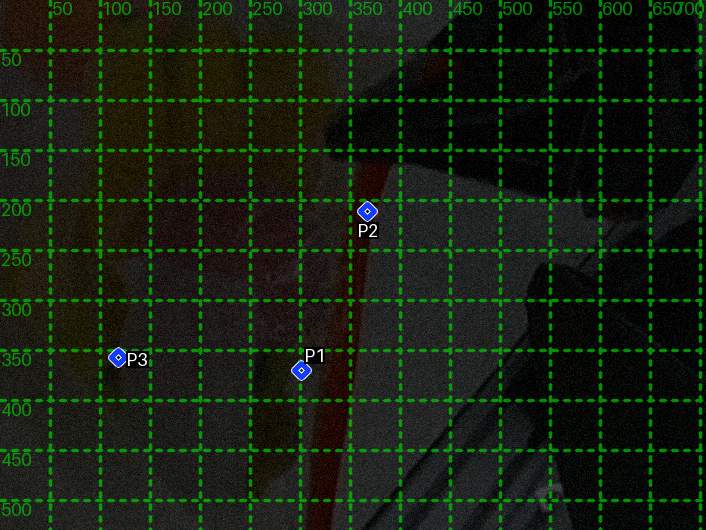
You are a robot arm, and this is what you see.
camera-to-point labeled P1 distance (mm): 357
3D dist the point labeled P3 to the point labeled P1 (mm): 72
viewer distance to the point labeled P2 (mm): 345
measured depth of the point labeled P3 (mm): 366
